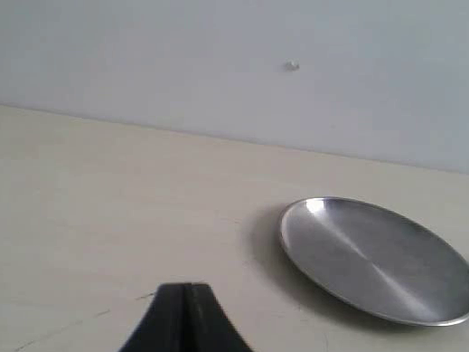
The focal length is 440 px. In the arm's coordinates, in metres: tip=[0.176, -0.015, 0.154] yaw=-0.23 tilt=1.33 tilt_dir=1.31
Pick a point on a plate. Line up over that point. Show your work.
Plate: pixel (377, 259)
Spot straight below the gripper: below the image
Offset right in the image ≈ 0.240 m
Offset up in the image ≈ 0.280 m
Image right, in the arm's axes = (cos(yaw), sin(yaw)) = (cos(-0.23), sin(-0.23)) = (0.974, -0.228)
Image up, in the arm's axes = (-sin(yaw), cos(yaw)) = (0.228, 0.974)
Move = offset right × image right + offset up × image up = 0.240 × (0.974, -0.228) + 0.280 × (0.228, 0.974) = (0.298, 0.218) m
Goal = tip + move = (0.176, -0.015) + (0.298, 0.218) = (0.474, 0.203) m
Length of the move = √(0.298² + 0.218²) = 0.369 m
Lined up to begin with (within 0.02 m)? 0.369 ≥ 0.02, so no
